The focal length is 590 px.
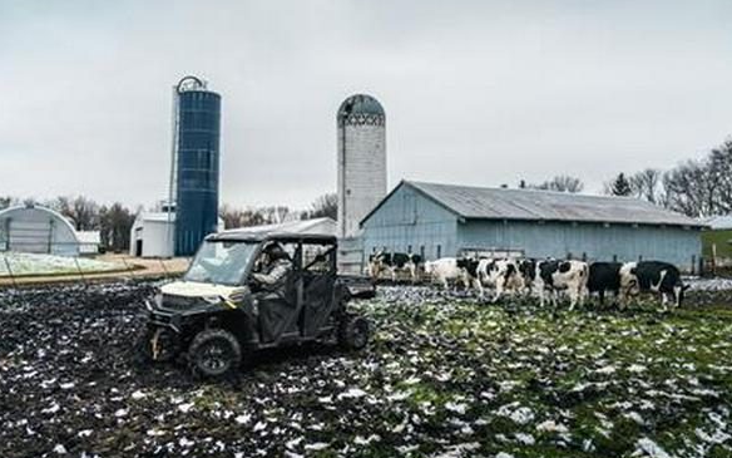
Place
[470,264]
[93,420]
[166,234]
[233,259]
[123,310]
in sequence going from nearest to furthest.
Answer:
[93,420]
[233,259]
[123,310]
[470,264]
[166,234]

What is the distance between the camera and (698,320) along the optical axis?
1405 cm

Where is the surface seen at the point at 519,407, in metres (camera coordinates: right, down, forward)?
(1.78, 2.06, 6.93)

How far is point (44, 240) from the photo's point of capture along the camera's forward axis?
53.7 meters

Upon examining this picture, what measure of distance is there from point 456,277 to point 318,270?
612 inches

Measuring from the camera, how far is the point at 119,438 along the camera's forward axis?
6.08 m

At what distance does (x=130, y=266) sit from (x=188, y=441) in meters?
39.6

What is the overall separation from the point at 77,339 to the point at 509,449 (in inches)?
373

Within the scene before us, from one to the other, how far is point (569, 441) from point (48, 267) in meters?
37.9

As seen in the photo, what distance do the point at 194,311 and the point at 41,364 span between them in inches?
128

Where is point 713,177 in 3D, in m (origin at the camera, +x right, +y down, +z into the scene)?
(44.36, -6.57, 75.90)

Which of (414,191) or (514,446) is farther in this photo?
(414,191)

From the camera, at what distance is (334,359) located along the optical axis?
9846 mm

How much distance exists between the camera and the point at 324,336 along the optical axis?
1023 centimetres

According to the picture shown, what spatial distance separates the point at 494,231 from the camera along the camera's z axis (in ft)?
101

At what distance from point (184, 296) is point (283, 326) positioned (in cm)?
162

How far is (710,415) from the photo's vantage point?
6598 millimetres

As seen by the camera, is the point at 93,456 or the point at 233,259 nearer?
the point at 93,456

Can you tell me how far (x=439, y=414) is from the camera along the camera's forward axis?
22.0ft

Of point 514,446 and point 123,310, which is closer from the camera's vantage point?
point 514,446

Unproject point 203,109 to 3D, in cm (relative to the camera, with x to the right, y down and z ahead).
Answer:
(-1509, -1106, 5435)

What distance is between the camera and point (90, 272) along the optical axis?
120ft

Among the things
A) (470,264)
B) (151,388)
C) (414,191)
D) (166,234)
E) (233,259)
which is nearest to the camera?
(151,388)
